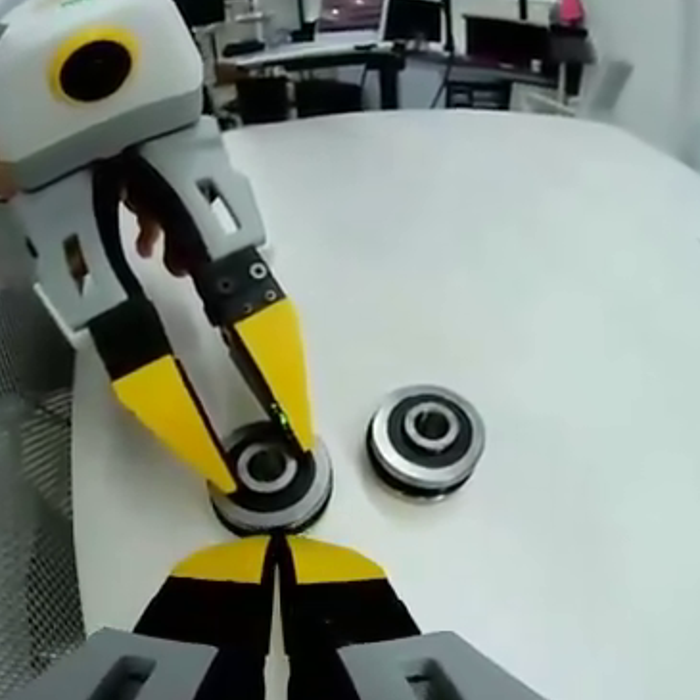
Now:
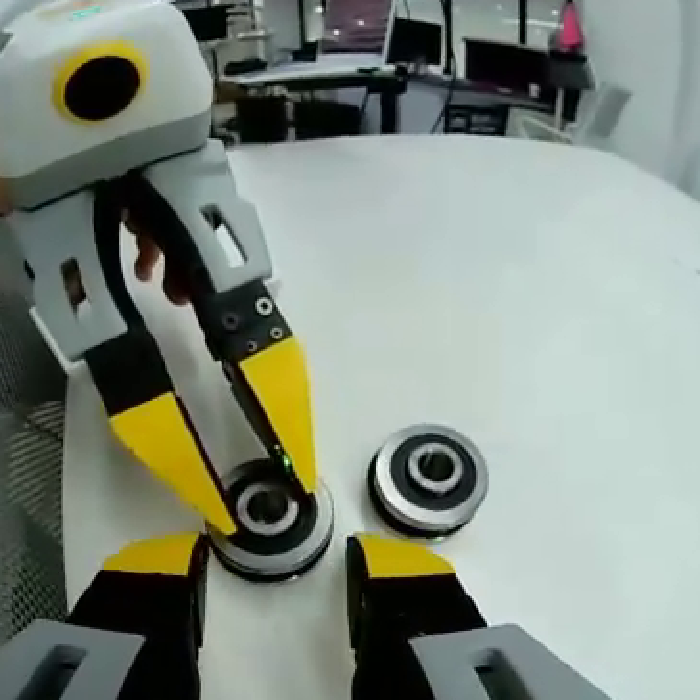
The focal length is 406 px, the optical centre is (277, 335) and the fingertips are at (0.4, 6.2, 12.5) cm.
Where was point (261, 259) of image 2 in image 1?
[255, 227]
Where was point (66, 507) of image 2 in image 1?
[75, 481]
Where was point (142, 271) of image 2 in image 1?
[144, 248]
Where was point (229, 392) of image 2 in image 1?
[228, 357]
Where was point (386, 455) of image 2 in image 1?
[383, 414]
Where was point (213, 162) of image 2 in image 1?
[206, 137]
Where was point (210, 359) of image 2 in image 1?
[209, 327]
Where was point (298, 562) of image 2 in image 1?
[297, 519]
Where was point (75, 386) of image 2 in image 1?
[82, 359]
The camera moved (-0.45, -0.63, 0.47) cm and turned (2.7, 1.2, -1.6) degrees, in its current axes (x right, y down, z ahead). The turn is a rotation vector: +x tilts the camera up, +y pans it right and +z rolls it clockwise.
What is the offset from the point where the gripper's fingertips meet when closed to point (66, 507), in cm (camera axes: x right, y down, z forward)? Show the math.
In image 1: (75, 481)
Lens distortion: too large to triangulate
Depth ≈ 13.9 cm
Right of the camera ≈ -8.6 cm
Down from the camera ≈ 7.0 cm
Offset = (right, down, depth) - fingertips = (-8.6, 7.0, 13.9) - (0.4, 6.2, 12.5) = (-9.0, 0.8, 1.4) cm
Would the fingertips close on that exact spot? no
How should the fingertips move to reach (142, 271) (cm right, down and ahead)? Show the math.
In image 1: (144, 248)
Lens distortion: small
Without the rotation = (144, 248) rotated by (-2.7, -1.2, 1.6) degrees = (138, 264)
Parallax in y = 264 - 271 = -7 px, too small to triangulate
Depth ≈ 19.8 cm
Right of the camera ≈ -6.9 cm
Down from the camera ≈ -3.3 cm
Offset = (right, down, depth) - fingertips = (-6.9, -3.3, 19.8) - (0.4, 6.2, 12.5) = (-7.3, -9.5, 7.3) cm
Would the fingertips close on that exact spot? no
